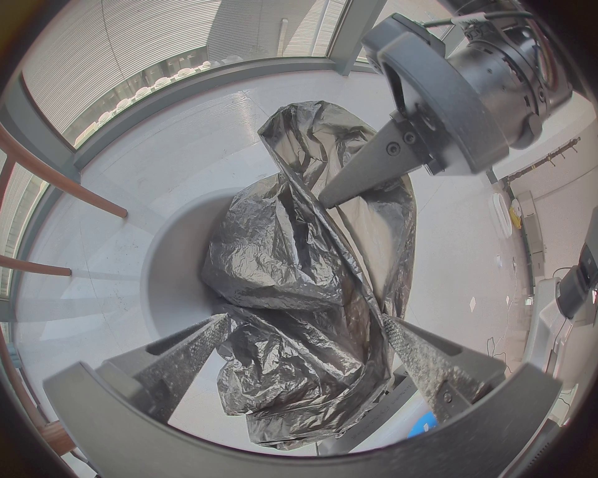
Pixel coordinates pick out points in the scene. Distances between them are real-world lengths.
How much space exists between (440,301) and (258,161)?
0.844 m

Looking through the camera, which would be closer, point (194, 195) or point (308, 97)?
point (194, 195)

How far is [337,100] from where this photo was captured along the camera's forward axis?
24.28 inches

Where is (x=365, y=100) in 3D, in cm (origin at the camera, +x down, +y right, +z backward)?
(-75.8, 36.2, -67.9)

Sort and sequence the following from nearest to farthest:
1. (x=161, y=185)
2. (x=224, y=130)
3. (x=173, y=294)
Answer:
(x=173, y=294)
(x=161, y=185)
(x=224, y=130)

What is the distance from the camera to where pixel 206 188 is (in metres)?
0.401

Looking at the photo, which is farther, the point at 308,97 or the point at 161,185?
the point at 308,97

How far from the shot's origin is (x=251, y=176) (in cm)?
43.7

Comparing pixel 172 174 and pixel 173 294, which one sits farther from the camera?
pixel 172 174

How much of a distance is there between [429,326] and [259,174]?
801mm

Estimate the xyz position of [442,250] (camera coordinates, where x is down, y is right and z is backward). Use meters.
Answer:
(0.050, 0.606, -0.548)

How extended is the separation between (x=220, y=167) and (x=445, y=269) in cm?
91.8

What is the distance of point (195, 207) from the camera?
0.155 metres

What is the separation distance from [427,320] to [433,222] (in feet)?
1.317

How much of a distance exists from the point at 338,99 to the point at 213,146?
24.79 inches

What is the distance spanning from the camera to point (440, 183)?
65.4 cm

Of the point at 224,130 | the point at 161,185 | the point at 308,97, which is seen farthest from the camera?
the point at 308,97

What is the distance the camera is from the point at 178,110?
1.416 ft

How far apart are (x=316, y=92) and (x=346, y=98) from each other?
16.3 cm

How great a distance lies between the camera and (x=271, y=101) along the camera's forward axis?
527 mm

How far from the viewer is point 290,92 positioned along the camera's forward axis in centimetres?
56.4

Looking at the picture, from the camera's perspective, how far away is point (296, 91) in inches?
22.64

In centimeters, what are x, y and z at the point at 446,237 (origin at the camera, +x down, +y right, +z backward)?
(-0.6, 65.9, -57.2)
